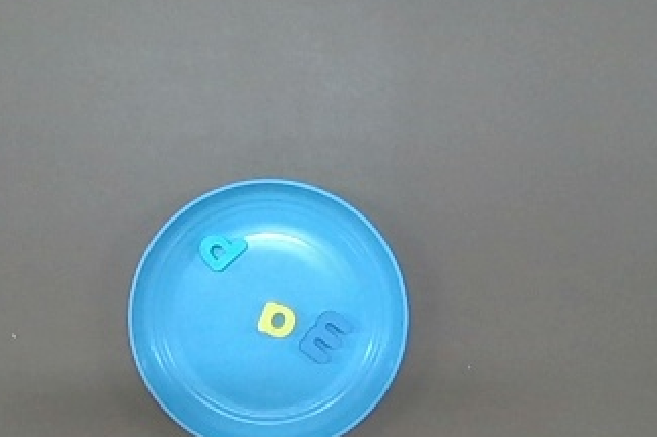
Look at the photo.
Question: Measure the width of the blue plate at (269, 291) from the image. I need it in inches. Format: JSON
Answer: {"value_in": 7.7}

